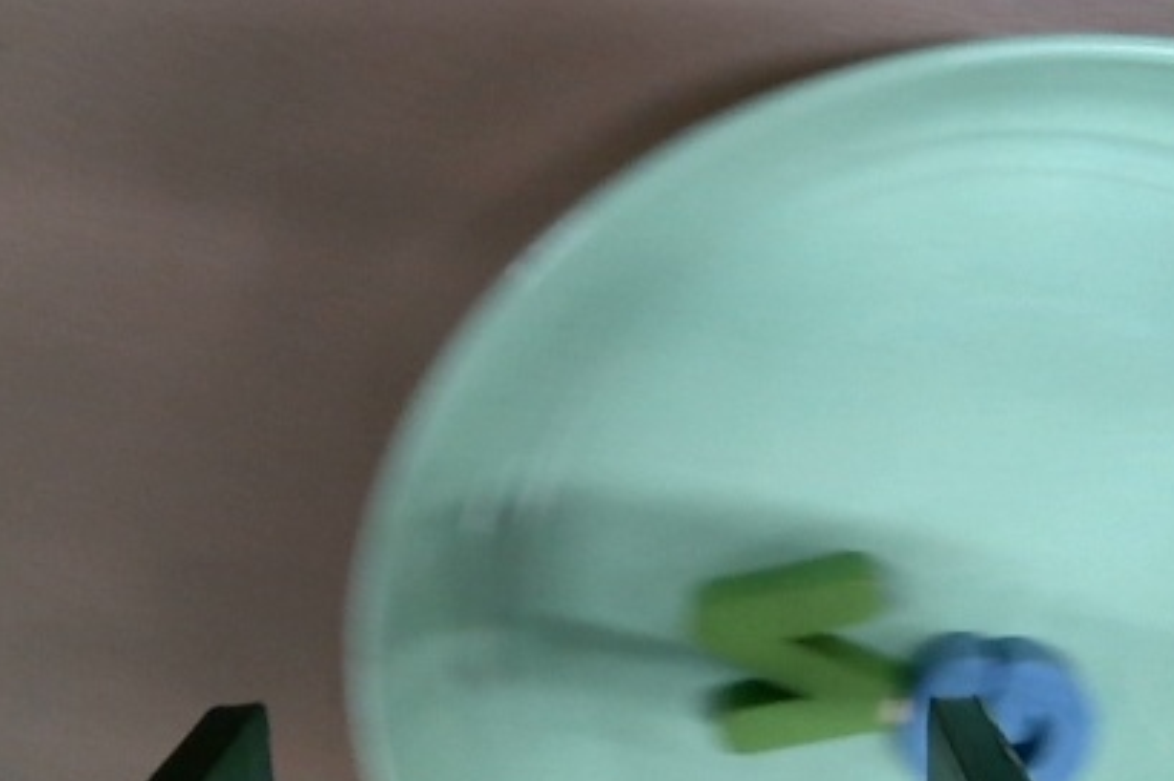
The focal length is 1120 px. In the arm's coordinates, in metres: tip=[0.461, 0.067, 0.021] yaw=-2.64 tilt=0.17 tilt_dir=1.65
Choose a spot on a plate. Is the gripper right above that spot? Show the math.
Plate: at (1172, 360)
Where the gripper would land: (617, 628)
Offset right in the picture ≈ 0.087 m
Offset up in the picture ≈ 0.048 m
Picture right, in the arm's axes = (cos(yaw), sin(yaw)) = (cos(-2.64), sin(-2.64)) = (-0.877, -0.481)
Picture up, in the arm's axes = (-sin(yaw), cos(yaw)) = (0.481, -0.877)
Move = offset right × picture right + offset up × picture up = 0.087 × (-0.877, -0.481) + 0.048 × (0.481, -0.877) = (-0.053, -0.084) m
Target = tip + move = (0.461, 0.067) + (-0.053, -0.084) = (0.408, -0.017) m
Distance to move = √((-0.053)² + (-0.084)²) = 0.099 m
Lined up (within 0.02 m)? 0.099 ≥ 0.02, so no
